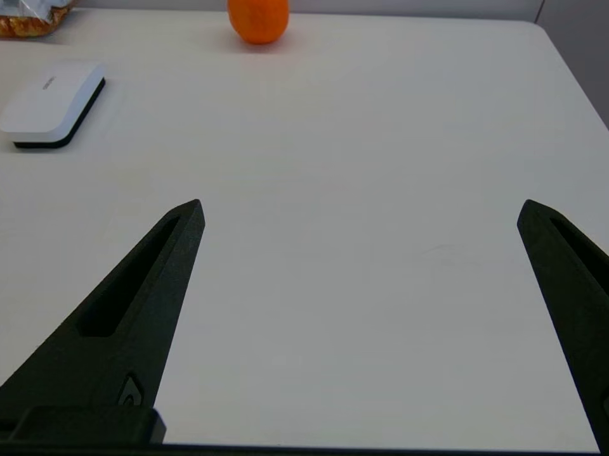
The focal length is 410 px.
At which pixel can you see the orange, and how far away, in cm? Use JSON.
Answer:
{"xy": [258, 19], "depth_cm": 52.1}

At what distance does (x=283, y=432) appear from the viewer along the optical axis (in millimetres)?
235

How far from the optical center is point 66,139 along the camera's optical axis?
1.355 feet

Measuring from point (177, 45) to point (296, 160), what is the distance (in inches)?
12.18

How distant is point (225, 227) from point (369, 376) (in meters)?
0.165

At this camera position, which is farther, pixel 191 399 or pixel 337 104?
pixel 337 104

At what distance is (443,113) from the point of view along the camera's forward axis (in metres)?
0.482

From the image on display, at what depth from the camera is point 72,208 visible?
0.351 m

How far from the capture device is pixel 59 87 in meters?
0.433

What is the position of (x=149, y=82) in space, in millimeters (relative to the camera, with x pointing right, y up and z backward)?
(-193, 182, -500)

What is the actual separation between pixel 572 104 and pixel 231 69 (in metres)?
0.434

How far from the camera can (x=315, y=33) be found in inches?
23.90

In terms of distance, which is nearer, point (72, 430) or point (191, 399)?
point (72, 430)

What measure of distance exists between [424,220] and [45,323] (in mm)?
313

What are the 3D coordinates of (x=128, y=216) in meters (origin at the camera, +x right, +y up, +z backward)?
(-0.153, 0.010, -0.348)

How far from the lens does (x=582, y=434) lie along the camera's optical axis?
0.800 feet

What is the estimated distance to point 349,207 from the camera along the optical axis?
367 mm
